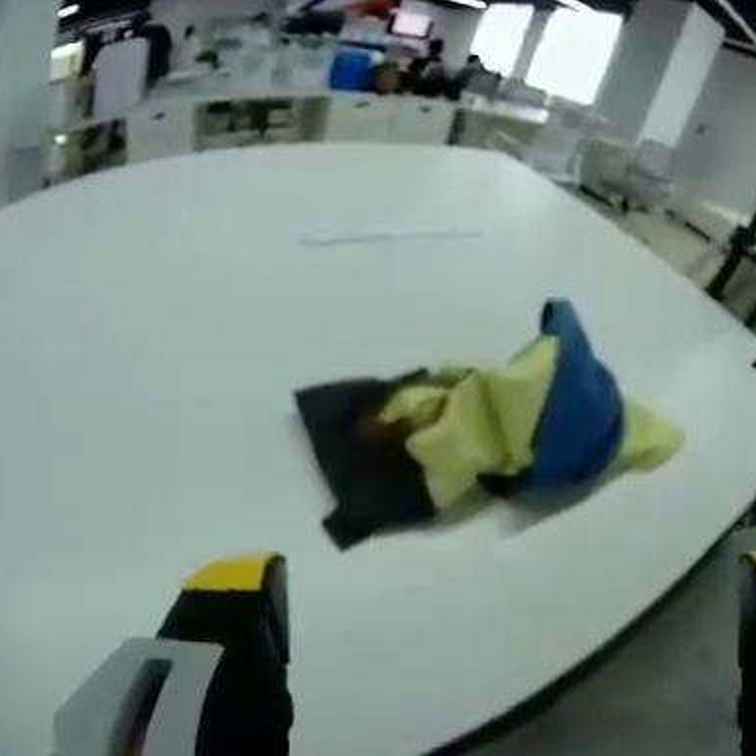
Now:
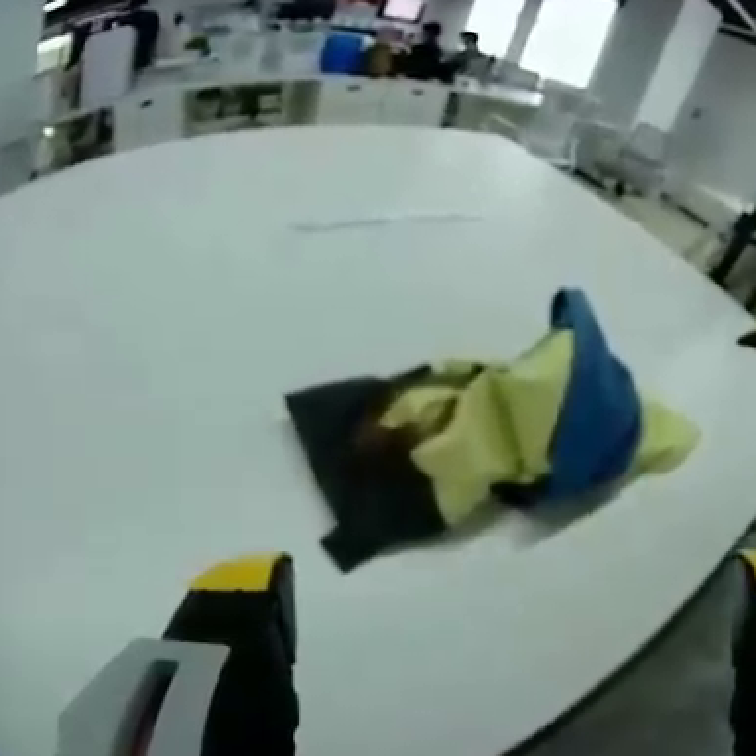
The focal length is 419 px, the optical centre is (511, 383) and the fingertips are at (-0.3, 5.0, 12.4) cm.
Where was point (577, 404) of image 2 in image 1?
[560, 402]
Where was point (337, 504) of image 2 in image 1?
[338, 488]
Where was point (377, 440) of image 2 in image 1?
[376, 432]
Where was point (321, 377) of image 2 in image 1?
[327, 376]
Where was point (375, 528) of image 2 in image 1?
[371, 510]
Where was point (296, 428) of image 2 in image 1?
[303, 420]
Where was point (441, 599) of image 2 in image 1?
[430, 577]
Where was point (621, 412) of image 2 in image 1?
[602, 411]
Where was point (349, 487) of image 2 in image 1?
[349, 471]
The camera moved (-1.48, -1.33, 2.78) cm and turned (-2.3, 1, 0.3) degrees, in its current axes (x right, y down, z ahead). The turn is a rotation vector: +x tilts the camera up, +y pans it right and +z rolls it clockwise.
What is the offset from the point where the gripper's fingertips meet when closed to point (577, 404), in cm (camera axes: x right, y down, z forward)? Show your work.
Same point in image 1: (560, 402)
Lens distortion: small
Without the rotation = (560, 402) rotated by (2.3, -1, -0.3) degrees = (553, 385)
Shift in x = 553 - 577 = -24 px
Pixels from centre = 553 - 511 = 42 px
Depth = (focal length · move right - pixels from centre · move ahead) / shift = (419 · (-1.48) - 42 · 2.78) / (-24) = (-620.12 - 116.76) / (-24) = -736.88 / (-24) = 30.7 cm
Right of the camera = (x - centre x) · depth / focal length = (577 - 511) · 30.7 / 419 = 4.8 cm
Down from the camera = (y - centre y) · depth / focal length = (404 - 383) · 30.7 / 419 = 1.5 cm
Offset = (right, down, depth) - fingertips = (4.8, 1.5, 30.7) - (-0.3, 5.0, 12.4) = (5.1, -3.5, 18.3) cm
Would the fingertips close on that exact spot? no
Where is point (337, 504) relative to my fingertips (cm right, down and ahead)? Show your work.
Same point in image 1: (338, 488)
Lens distortion: large, but it has little effect on this depth
Without the rotation = (338, 488) rotated by (2.3, -1, -0.3) degrees = (332, 472)
Shift in y = 472 - 504 = -32 px
Pixels from centre = 472 - 383 = 89 px
Depth = (focal length · move down - pixels from centre · move ahead) / shift = (419 · (-1.33) - 89 · 2.78) / (-32) = (-557.27 - 247.42) / (-32) = -804.69 / (-32) = 25.1 cm
Right of the camera ≈ -11.5 cm
Down from the camera ≈ 8.0 cm
Offset = (right, down, depth) - fingertips = (-11.5, 8.0, 25.1) - (-0.3, 5.0, 12.4) = (-11.2, 3.0, 12.7) cm
Would the fingertips close on that exact spot? no
